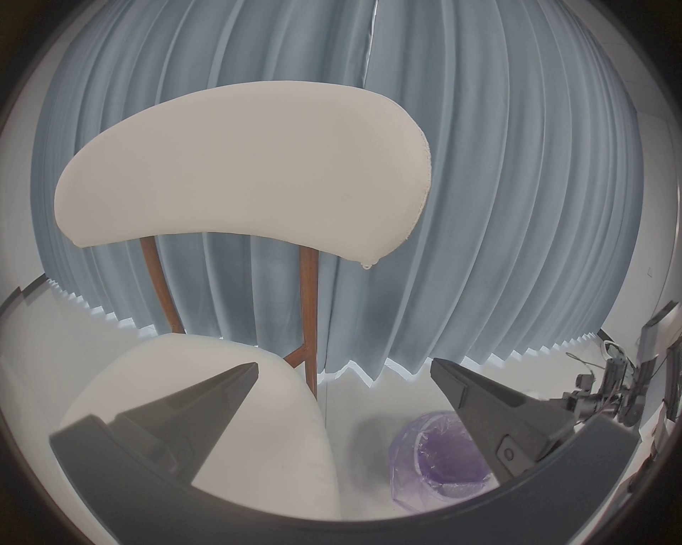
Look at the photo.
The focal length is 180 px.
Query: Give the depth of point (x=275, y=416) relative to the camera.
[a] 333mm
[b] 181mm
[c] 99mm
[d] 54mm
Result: b
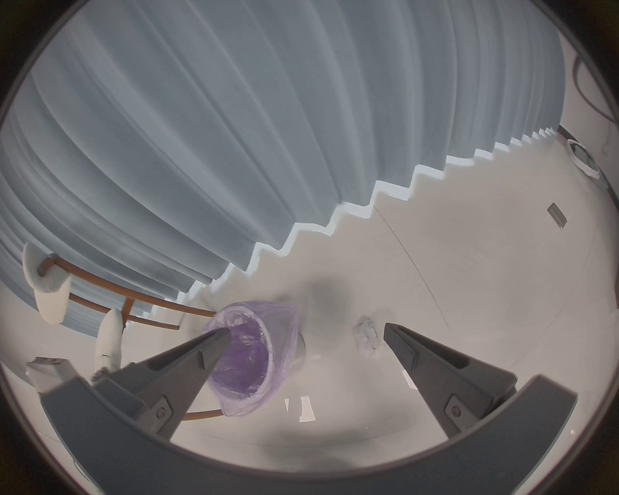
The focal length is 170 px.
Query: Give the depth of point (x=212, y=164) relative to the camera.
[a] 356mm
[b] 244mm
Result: a
